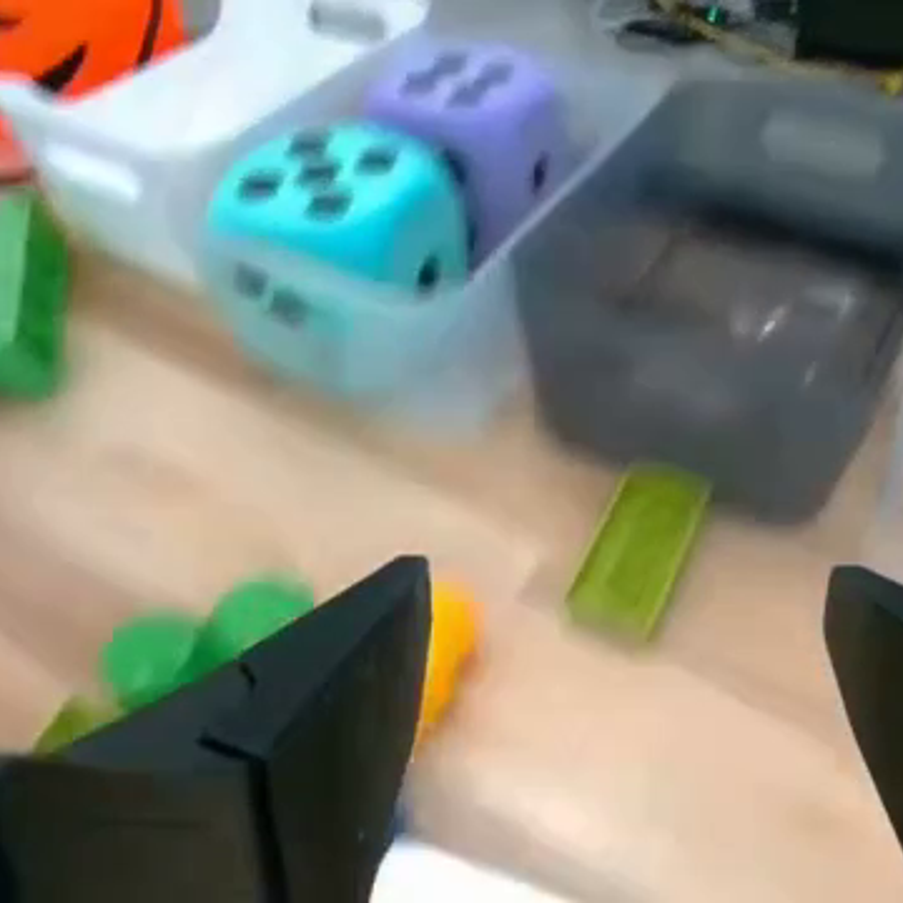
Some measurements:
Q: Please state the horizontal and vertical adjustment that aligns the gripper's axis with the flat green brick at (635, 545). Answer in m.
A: right by 0.018 meters / down by 0.078 meters
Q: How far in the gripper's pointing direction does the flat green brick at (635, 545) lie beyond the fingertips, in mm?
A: ~168 millimeters
